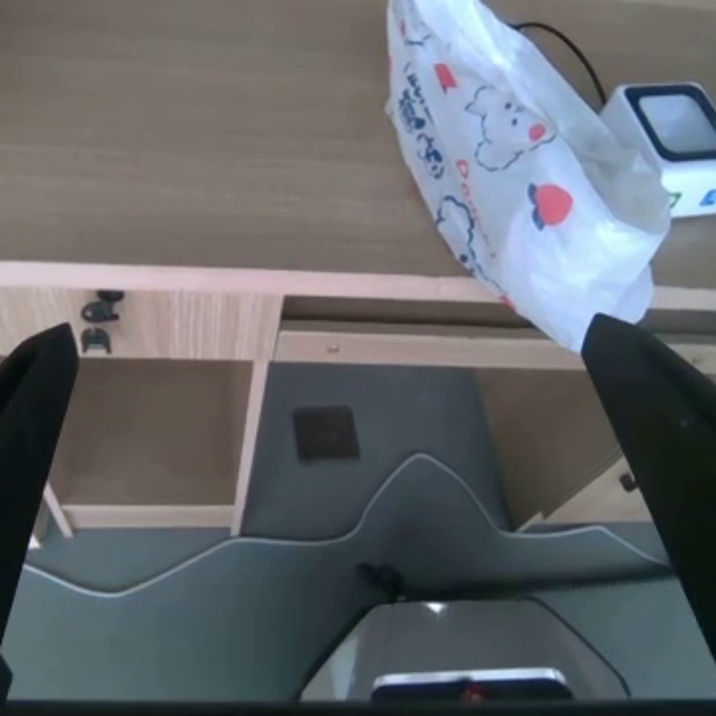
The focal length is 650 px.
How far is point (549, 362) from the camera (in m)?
0.63
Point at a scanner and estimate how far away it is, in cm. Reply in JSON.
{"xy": [685, 140], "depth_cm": 54.1}
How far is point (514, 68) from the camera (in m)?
0.56
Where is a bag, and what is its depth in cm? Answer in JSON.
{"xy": [504, 160], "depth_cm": 41.3}
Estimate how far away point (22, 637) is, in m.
0.94
